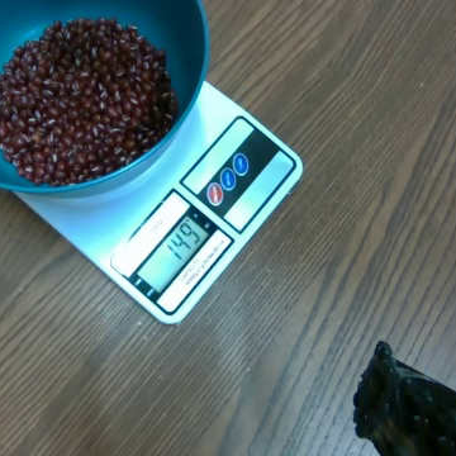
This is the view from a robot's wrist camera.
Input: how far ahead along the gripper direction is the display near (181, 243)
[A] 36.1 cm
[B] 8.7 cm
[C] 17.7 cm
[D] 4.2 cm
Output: C
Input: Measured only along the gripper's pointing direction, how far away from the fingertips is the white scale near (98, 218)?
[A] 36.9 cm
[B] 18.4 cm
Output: B
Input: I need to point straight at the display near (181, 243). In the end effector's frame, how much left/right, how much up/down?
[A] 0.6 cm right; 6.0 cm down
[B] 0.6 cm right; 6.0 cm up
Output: A
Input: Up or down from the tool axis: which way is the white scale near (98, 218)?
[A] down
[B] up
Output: A
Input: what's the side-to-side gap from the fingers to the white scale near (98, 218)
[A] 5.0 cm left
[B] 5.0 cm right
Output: A
